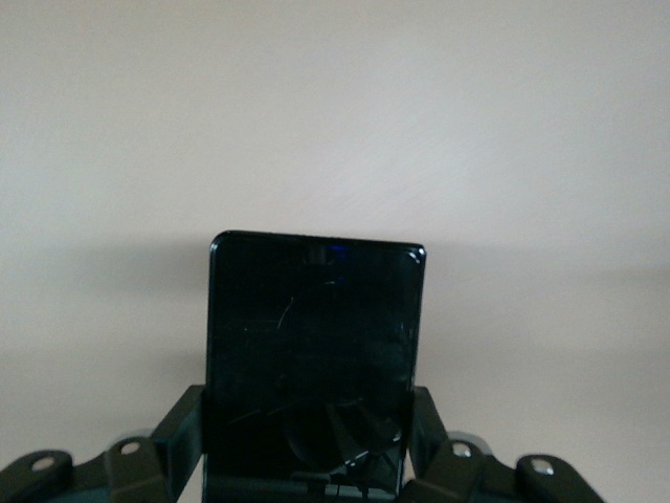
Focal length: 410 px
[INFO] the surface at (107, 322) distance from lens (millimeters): 232
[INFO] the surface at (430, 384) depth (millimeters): 232
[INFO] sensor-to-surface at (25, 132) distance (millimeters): 224
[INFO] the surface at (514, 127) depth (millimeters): 219
